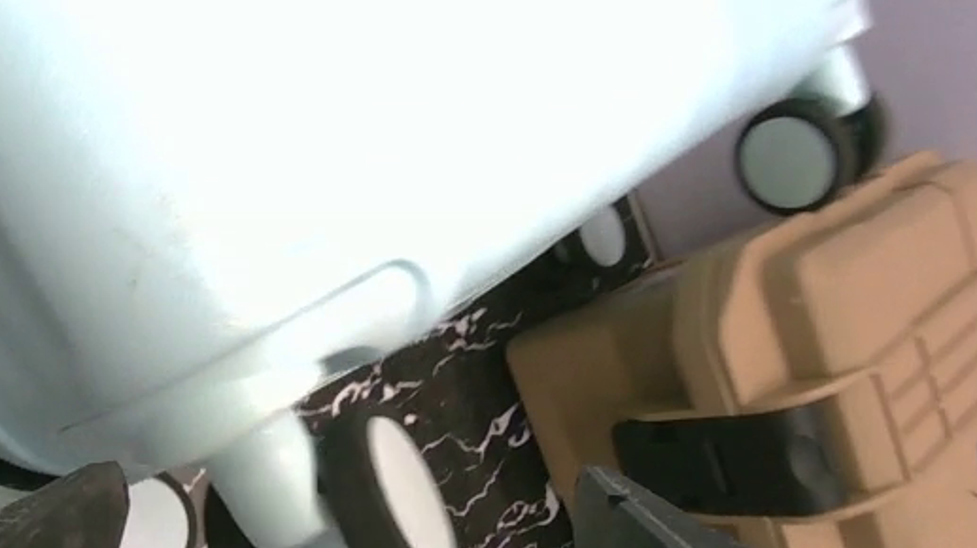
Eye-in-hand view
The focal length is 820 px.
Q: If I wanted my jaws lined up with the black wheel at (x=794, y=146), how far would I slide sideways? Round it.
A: right 20 centimeters
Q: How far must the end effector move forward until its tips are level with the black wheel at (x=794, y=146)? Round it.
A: 25 centimeters
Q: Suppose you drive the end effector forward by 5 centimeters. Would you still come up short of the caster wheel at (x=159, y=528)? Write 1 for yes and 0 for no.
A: 1
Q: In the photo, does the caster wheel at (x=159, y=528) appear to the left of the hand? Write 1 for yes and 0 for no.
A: 1
